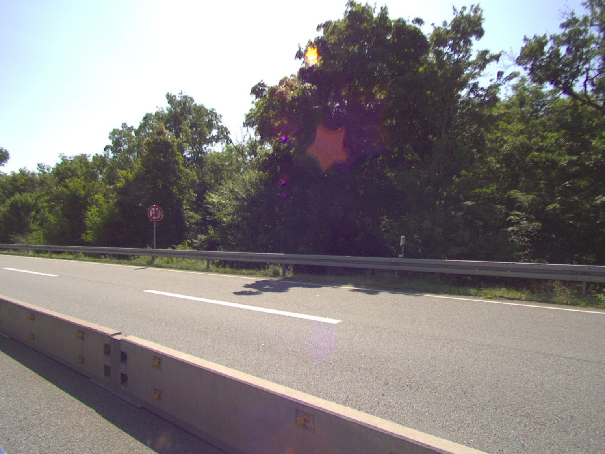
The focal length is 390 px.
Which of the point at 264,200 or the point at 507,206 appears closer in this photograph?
the point at 264,200

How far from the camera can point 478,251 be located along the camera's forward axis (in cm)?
1315

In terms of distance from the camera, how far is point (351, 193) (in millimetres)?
16937

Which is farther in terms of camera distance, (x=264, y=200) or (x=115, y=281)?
(x=264, y=200)

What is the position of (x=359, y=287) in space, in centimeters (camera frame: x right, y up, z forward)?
(152, -159, 1073)

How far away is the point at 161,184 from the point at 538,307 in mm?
28992

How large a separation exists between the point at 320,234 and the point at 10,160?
272ft

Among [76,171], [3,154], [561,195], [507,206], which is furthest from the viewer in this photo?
[3,154]

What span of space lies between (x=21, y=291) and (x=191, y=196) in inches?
848

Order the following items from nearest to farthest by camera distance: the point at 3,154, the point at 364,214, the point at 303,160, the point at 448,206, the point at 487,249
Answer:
the point at 487,249
the point at 448,206
the point at 303,160
the point at 364,214
the point at 3,154

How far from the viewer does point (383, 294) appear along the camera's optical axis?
371 inches

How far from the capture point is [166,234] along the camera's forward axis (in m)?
28.7

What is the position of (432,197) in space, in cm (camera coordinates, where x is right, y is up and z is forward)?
(450, 100, 1397)

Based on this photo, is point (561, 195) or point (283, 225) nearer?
point (283, 225)

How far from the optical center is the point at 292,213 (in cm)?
1841

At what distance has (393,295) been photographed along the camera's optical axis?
30.6 feet

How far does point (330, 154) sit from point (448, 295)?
9.41m

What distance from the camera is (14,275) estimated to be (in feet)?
47.5

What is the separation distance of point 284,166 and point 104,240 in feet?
52.9

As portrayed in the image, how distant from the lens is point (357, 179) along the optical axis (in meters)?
15.8

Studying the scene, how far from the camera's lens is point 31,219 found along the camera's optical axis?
1521 inches

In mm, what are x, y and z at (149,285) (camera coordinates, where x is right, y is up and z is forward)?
(-4450, -1672, 11205)

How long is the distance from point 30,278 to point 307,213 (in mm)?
10989
